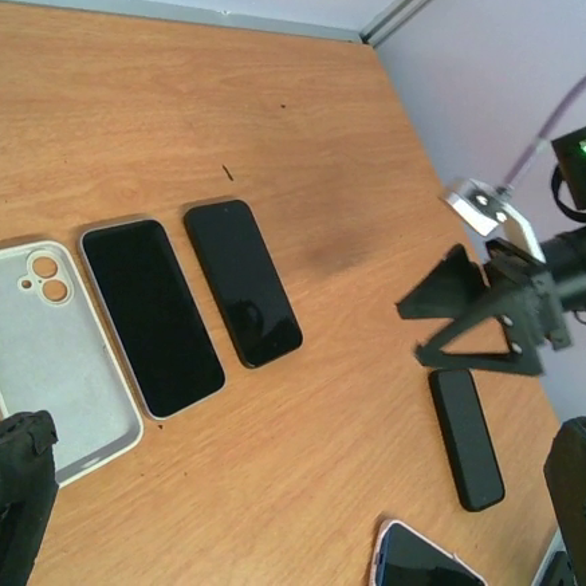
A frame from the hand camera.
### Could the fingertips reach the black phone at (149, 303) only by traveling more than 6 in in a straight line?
yes

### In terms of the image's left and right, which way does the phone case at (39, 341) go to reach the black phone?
right

